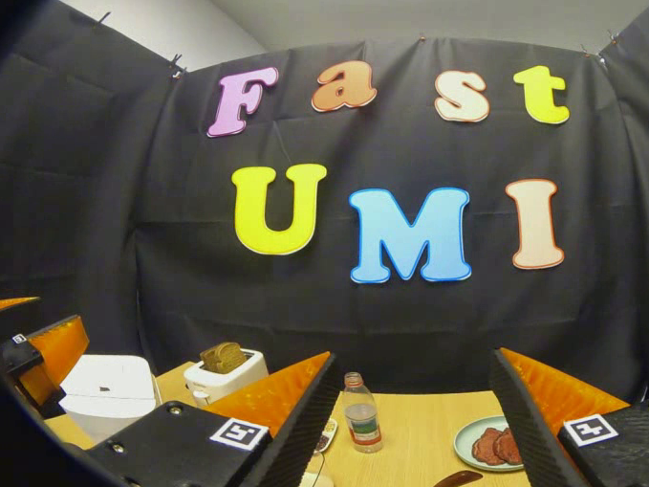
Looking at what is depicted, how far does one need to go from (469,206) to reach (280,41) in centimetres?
229.0

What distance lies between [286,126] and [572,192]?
97.8cm

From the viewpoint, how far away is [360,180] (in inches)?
35.92

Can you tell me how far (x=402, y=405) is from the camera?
658 mm

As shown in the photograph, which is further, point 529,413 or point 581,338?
point 581,338

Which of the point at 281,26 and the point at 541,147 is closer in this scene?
the point at 541,147

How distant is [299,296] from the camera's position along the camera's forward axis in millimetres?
948

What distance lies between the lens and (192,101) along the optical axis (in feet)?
3.528

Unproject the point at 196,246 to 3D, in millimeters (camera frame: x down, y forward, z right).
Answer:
(18, 1042, -469)

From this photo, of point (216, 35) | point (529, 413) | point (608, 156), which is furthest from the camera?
point (216, 35)

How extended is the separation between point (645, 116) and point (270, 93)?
1320mm

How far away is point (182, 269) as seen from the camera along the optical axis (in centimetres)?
104.5

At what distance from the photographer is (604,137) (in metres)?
0.607

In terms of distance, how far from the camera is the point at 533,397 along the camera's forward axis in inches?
3.21

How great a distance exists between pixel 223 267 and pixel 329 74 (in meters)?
0.867

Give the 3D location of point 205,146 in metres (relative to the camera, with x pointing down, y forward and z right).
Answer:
(-0.390, 1.054, -0.473)

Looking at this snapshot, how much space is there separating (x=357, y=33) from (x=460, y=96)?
1620mm

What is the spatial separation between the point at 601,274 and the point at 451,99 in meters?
0.799

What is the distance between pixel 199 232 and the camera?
40.99 inches

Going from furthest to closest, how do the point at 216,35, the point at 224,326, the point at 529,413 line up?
the point at 216,35 > the point at 224,326 > the point at 529,413

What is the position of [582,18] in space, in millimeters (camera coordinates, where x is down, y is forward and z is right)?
(-1838, 968, 1624)

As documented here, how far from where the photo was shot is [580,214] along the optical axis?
0.656 meters
